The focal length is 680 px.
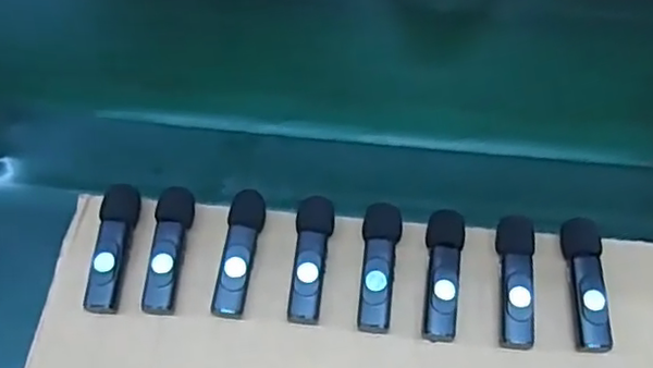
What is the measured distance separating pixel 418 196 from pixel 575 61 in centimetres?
19.3

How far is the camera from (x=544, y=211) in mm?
392

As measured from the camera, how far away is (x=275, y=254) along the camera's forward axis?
349 mm

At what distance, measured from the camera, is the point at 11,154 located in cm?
39.9

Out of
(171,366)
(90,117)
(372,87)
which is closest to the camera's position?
(171,366)

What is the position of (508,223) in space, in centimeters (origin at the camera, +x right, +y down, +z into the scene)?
(9.3, 2.0, 34.6)

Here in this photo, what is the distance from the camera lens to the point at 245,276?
1.078ft

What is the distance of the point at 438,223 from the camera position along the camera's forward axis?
34.4cm

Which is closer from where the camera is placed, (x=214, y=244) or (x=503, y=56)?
(x=214, y=244)

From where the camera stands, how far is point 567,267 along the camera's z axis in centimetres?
33.9

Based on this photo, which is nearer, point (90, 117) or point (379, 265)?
point (379, 265)

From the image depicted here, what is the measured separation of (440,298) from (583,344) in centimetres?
7.1

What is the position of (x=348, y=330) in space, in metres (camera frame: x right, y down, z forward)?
(0.011, 0.072, 0.331)

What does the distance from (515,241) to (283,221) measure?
0.120m

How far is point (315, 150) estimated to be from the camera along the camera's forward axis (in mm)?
406

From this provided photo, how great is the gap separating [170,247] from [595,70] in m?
0.328

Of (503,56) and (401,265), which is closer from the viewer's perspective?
(401,265)

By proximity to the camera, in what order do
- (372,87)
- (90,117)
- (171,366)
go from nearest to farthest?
(171,366) → (90,117) → (372,87)

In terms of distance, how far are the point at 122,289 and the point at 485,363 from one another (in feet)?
0.594

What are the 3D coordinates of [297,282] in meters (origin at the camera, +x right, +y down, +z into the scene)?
(-0.014, 0.048, 0.328)

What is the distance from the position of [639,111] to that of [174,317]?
1.056 feet

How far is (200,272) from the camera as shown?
0.345m

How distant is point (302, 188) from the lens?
0.387 metres
